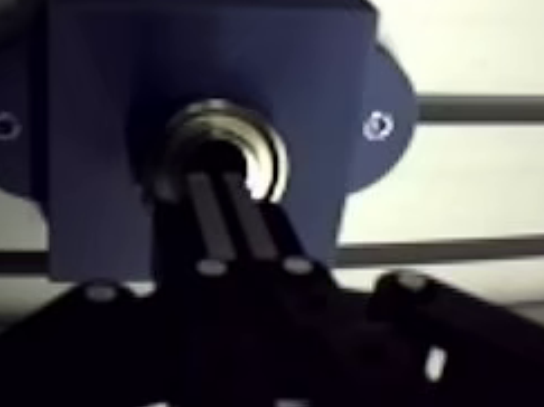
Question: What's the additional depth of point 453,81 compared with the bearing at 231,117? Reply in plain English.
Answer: The depth gap between the bearing at 231,117 and the farther point 453,81 is 4.5 centimeters.

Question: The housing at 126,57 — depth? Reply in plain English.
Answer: The housing at 126,57 is at a depth of 18.3 centimeters.

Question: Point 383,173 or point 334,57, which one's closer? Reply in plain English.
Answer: Of point 334,57 and point 383,173, nearest the camera position is point 334,57.

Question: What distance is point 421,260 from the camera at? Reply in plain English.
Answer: In camera coordinates, point 421,260 has a depth of 27.1 centimeters.

